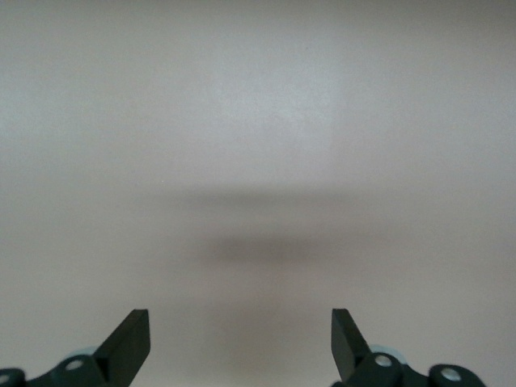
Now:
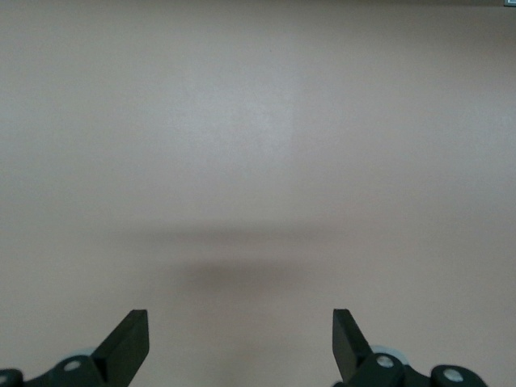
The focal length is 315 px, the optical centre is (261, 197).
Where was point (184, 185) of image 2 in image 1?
[212, 202]
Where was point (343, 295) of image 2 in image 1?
[386, 322]
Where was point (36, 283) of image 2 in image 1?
[66, 300]
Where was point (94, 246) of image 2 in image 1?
[120, 265]
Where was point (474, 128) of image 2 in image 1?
out of view
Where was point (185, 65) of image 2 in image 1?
[210, 70]
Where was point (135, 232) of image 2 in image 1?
[161, 251]
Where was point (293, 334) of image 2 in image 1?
[330, 361]
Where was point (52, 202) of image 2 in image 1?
[77, 220]
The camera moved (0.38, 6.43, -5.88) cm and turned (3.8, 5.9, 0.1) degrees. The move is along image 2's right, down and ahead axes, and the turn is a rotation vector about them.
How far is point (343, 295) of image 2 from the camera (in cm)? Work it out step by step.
Same point in image 1: (386, 322)
Lens distortion: small
Corrected for the turn = (386, 322) rotated by (-3.8, -5.9, -0.1) degrees = (353, 342)
Disparity in y = 342 - 295 = 47 px
Pixels from centre = 342 - 197 = 145 px
Depth = (focal length · move down - pixels from centre · move ahead) / disparity = (315 · 6.43 - 145 · (-5.88)) / 47 = (2025.45 - (-852.6)) / 47 = 2878.05 / 47 = 61.2 cm
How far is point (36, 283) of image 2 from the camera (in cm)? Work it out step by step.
Same point in image 1: (66, 300)
Lens distortion: small
Corrected for the turn = (66, 300) rotated by (-3.8, -5.9, -0.1) degrees = (12, 333)
Disparity in y = 333 - 283 = 50 px
Pixels from centre = 333 - 197 = 136 px
Depth = (focal length · move down - pixels from centre · move ahead) / disparity = (315 · 6.43 - 136 · (-5.88)) / 50 = (2025.45 - (-799.68)) / 50 = 2825.13 / 50 = 56.5 cm
